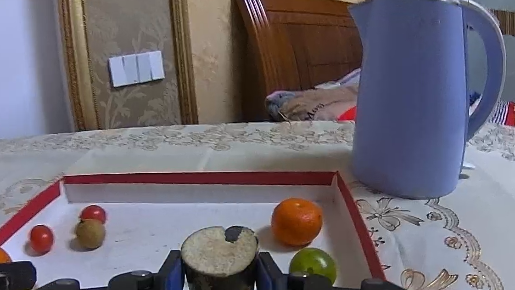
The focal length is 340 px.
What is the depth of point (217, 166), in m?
0.471
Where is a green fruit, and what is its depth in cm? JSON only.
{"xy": [309, 260], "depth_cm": 22.4}
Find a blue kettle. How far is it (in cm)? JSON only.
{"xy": [413, 129], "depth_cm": 33.0}
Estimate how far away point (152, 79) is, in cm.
104.8
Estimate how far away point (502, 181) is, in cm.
35.1
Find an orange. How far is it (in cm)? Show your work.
Position in the image: (296, 223)
Opposite edges: (272, 217), (321, 227)
Size in pixels = sqrt((321 - 272)**2 + (227 - 217)**2) = 50 px
Physical size ~ 4.3 cm
Depth = focal length * physical size / size in pixels = 340 * 4.3 / 50 = 29.2 cm
